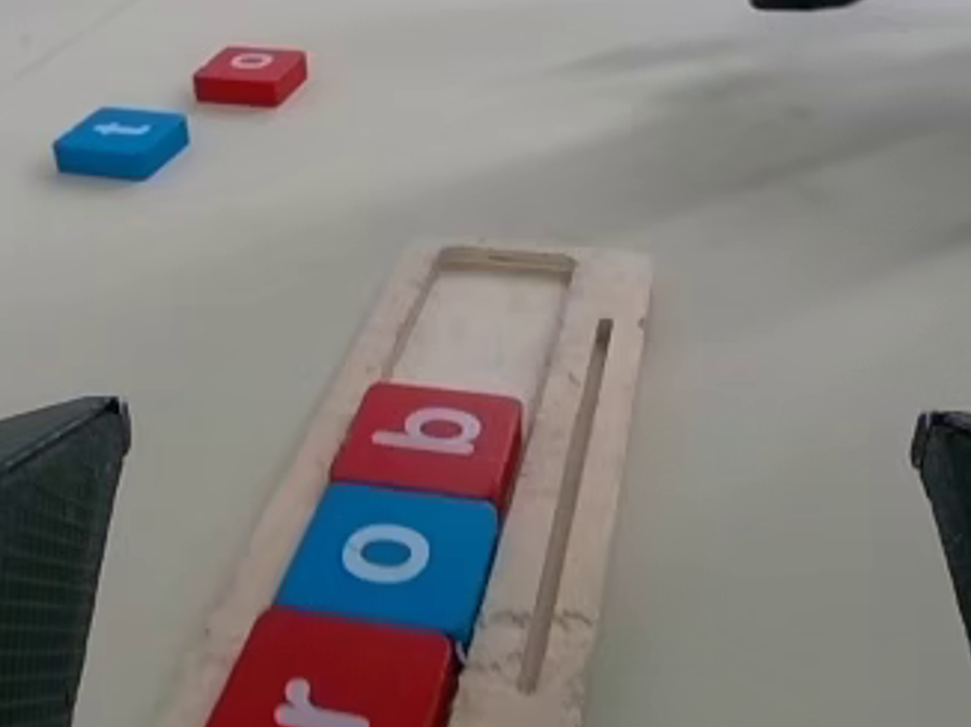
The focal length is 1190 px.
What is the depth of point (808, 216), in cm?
33.3
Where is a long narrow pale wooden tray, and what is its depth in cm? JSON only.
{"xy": [537, 323], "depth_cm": 27.8}
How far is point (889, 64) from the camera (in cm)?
42.6
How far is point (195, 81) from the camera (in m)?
0.407
